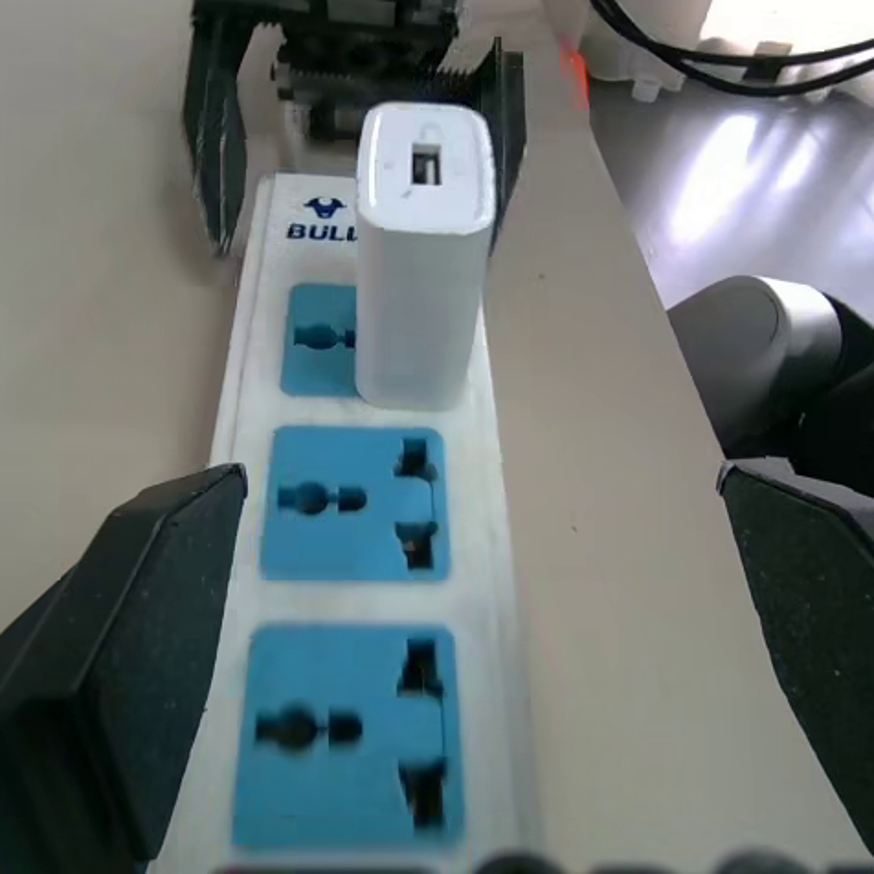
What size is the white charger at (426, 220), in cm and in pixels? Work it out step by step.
Actual span ≈ 6.1 cm
Opposite edges: (426, 103), (426, 406)
Span in the image = 406 − 103 = 303 px
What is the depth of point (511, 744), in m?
0.119
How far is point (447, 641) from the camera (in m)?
0.127
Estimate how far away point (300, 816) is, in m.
0.107
